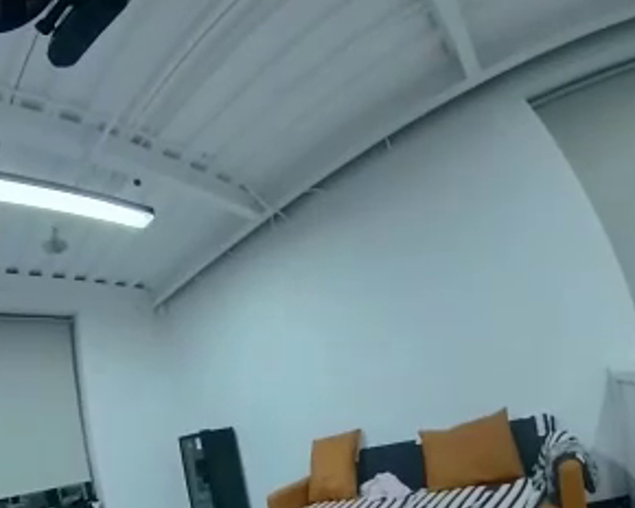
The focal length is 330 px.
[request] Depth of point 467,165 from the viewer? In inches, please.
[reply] It's 87 in away.
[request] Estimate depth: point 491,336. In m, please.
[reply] Its depth is about 1.83 m.
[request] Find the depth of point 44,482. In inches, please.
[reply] Roughly 74 in from the viewpoint.
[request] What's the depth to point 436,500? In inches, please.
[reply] It's about 51 in away.
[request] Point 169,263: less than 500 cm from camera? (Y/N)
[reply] Y
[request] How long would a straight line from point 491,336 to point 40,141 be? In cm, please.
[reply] That's roughly 279 cm.
